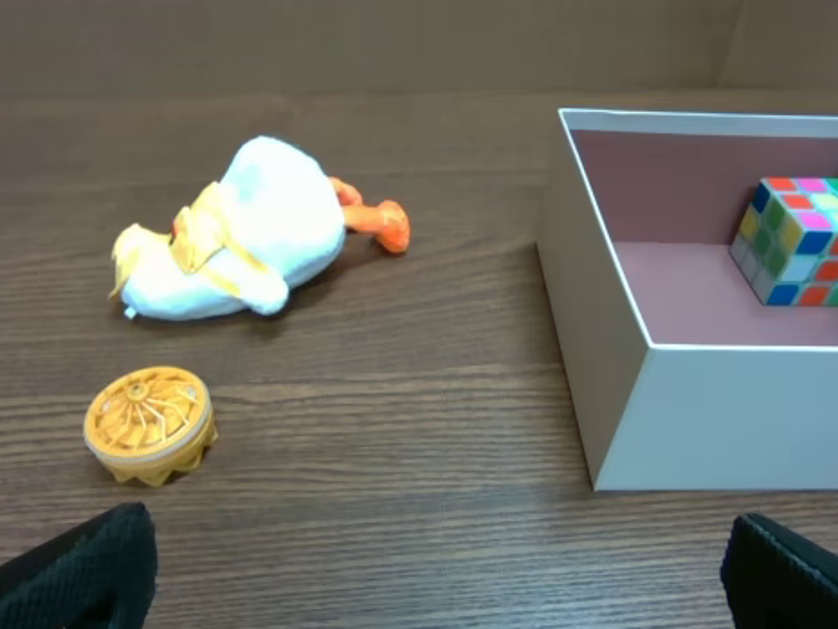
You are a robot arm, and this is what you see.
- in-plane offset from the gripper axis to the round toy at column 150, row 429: 12.3 cm to the left, 7.4 cm down
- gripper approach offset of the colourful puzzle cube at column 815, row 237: 23.9 cm
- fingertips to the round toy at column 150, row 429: 19.3 cm
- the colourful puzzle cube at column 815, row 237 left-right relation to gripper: right
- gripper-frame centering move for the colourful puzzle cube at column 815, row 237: 20.4 cm to the right, 2.4 cm down
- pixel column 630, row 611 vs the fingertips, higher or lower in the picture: lower
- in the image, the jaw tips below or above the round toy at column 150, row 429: below
